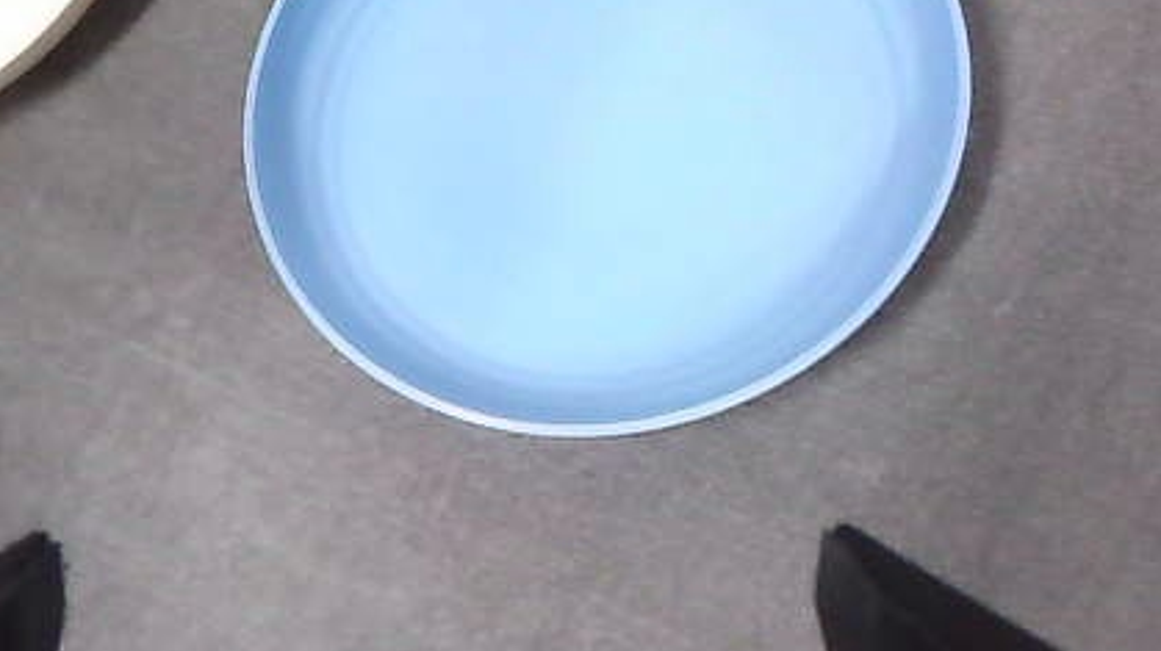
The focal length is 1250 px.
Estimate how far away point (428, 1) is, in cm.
39.2
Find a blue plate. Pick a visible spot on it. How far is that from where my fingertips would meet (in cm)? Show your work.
Where the fingertips would meet: pixel (450, 570), depth ≈ 12.3 cm
Blue plate: pixel (605, 101), depth ≈ 37.1 cm
Forward = object depth - fingertip depth = 37.1 - 12.3 = 24.8 cm
Right of the fingertips ≈ 4.8 cm
Down from the fingertips ≈ -8.0 cm
Straight-line distance = √(forward² + right² + down²) = √(24.8² + 4.8² + (-8.0)²) = 26.5 cm
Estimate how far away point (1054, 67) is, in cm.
34.9
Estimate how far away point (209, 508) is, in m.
0.358
